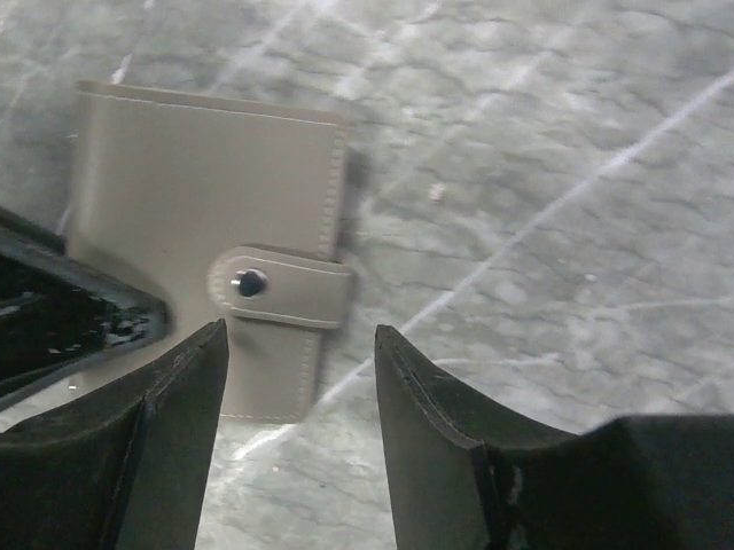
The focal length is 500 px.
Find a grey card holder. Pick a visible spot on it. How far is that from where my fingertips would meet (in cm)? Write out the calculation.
Where the fingertips would meet: at (298, 335), depth ~ 14.9 cm
Grey card holder: at (209, 172), depth ~ 14.1 cm
Ahead = object depth - fingertip depth = 14.1 - 14.9 = -0.8 cm
Right of the fingertips ~ -2.5 cm
Down from the fingertips ~ -4.7 cm
Straight-line distance = sqrt(ahead**2 + right**2 + down**2) = sqrt((-0.8)**2 + (-2.5)**2 + (-4.7)**2) = 5.4 cm
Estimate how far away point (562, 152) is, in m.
0.156
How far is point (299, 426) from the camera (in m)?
0.181
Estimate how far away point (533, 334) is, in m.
0.165
